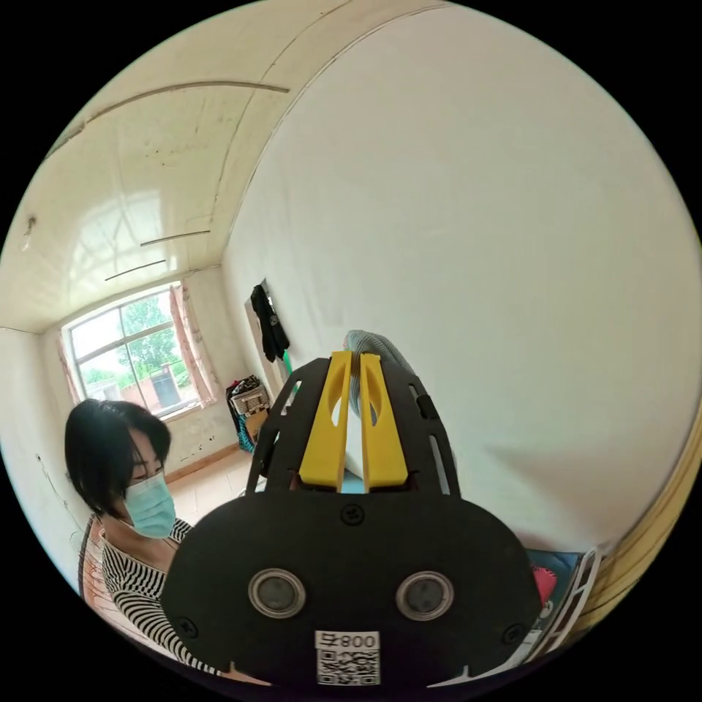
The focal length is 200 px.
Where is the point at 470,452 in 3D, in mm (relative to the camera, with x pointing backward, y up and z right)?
(-863, -481, 595)

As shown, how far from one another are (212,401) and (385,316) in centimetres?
415.7

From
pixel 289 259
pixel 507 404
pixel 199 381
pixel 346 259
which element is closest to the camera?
pixel 507 404

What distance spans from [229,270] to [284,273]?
2.262m

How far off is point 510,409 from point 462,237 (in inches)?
27.34

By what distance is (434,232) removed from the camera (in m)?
0.681

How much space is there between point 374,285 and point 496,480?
1.197 metres

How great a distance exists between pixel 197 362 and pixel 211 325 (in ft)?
2.701

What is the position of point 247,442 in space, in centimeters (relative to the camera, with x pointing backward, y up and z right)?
(-343.7, -164.5, -203.9)

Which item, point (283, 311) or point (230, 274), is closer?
point (283, 311)

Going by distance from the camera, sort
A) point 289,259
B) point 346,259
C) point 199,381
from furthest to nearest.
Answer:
point 199,381, point 289,259, point 346,259

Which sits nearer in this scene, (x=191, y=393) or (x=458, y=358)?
(x=458, y=358)

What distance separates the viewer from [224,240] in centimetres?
281.1

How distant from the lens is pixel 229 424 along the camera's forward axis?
12.409 ft

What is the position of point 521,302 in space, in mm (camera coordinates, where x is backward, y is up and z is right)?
(-533, 183, 567)

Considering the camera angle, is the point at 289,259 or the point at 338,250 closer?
the point at 338,250

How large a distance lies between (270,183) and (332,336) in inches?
64.57

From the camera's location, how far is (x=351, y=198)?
909 mm

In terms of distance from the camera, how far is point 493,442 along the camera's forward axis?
0.753m

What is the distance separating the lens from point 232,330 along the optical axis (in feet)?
12.843

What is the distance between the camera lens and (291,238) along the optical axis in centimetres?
143.6

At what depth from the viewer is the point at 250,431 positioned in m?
3.366

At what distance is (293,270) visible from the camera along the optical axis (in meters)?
1.558
